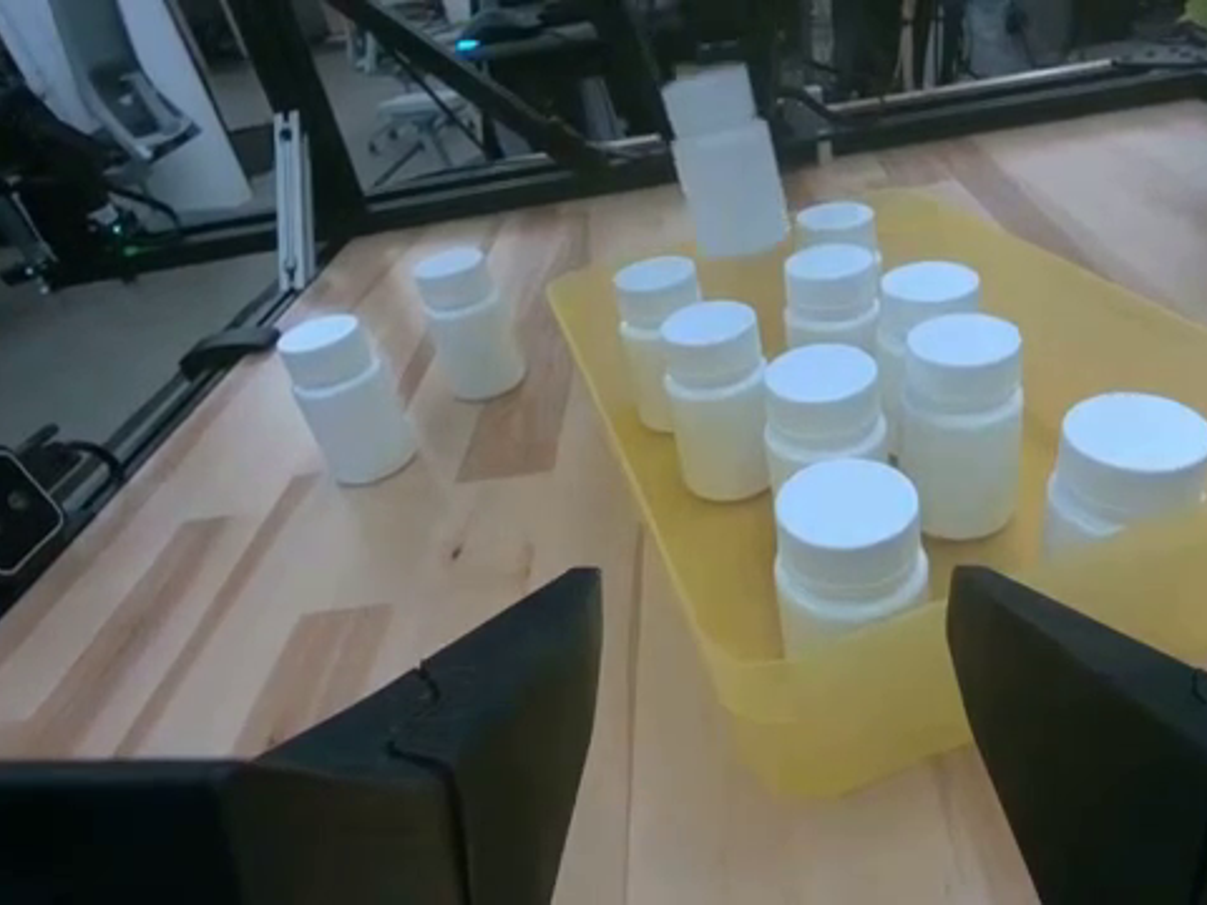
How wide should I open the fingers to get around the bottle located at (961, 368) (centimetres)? 3.8cm
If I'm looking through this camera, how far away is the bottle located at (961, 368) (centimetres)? 25.0cm
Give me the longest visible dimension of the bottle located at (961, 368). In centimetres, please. 7.6cm
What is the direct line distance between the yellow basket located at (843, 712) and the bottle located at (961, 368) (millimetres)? 114mm
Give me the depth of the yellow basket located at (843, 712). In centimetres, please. 19.4cm
